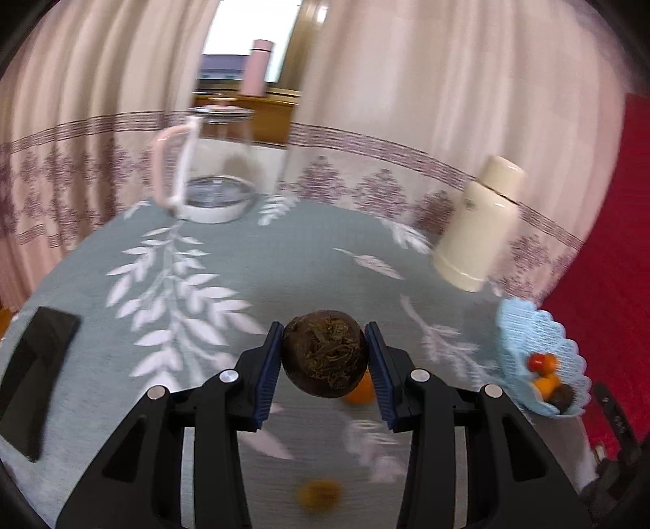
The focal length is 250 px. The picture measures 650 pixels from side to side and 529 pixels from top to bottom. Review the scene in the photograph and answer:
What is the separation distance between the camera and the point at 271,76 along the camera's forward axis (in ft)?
1.846

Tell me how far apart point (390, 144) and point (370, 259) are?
1.016ft

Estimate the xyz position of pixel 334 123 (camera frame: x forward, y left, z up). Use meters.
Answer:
(0.494, -0.026, 0.318)

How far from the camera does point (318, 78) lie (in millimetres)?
403

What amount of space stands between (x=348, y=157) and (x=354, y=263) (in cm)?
30.4

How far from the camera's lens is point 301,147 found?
0.492 metres

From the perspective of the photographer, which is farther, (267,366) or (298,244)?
(298,244)

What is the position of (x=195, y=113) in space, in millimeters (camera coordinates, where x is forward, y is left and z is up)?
(290, 192, 230)

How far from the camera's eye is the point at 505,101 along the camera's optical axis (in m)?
0.425

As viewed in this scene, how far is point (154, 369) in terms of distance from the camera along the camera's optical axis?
16.5 centimetres

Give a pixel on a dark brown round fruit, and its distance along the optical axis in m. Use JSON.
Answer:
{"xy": [325, 352], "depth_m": 0.101}

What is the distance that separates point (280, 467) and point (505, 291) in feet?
3.017

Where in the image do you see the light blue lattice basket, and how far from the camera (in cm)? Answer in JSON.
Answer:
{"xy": [524, 330], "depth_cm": 30.1}

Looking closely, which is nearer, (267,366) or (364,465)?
(267,366)

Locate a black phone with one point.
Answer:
(33, 366)

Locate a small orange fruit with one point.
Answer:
(319,493)

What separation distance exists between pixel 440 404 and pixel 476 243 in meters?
0.396

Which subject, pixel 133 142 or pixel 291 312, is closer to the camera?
pixel 291 312

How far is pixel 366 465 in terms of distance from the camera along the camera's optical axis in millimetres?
145

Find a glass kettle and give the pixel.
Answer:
[211, 167]

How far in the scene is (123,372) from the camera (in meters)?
0.148

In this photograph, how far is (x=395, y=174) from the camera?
21.72 inches
